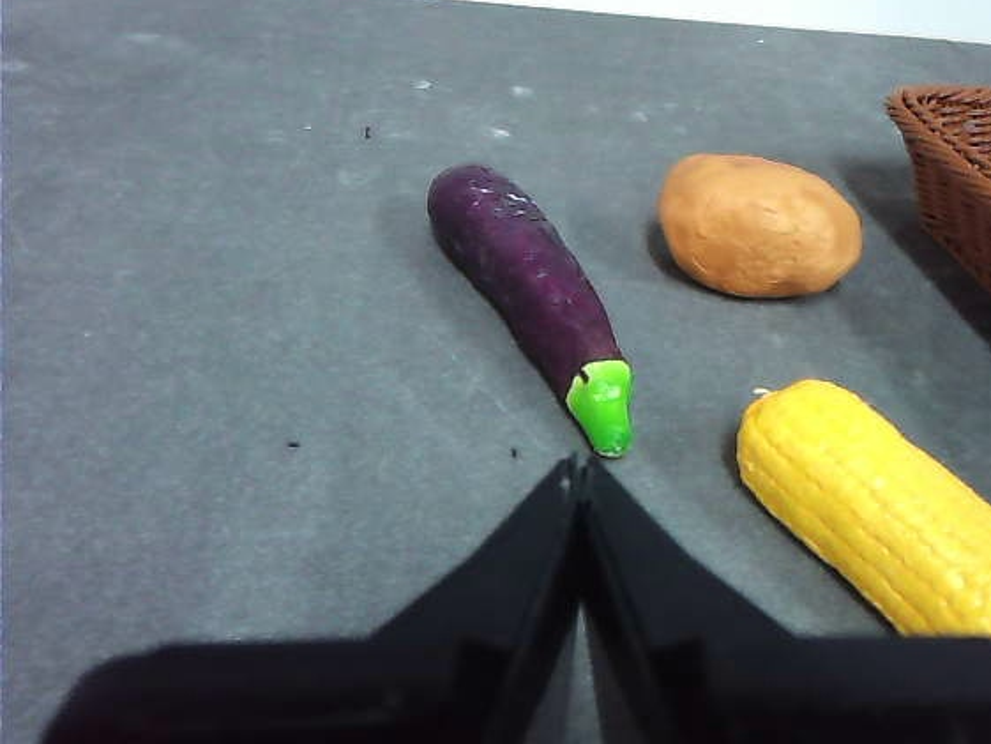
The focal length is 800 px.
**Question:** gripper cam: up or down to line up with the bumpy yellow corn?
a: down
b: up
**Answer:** a

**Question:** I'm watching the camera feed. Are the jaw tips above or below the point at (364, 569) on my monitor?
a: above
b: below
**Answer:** a

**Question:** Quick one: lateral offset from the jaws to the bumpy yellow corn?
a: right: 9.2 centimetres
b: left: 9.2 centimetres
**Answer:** a

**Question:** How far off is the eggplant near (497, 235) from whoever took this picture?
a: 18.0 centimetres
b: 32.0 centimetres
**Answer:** b

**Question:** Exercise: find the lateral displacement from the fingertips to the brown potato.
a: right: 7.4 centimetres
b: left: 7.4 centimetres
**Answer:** a

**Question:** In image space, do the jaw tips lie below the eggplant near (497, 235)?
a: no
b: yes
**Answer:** b

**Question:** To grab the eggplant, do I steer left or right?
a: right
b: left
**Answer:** b

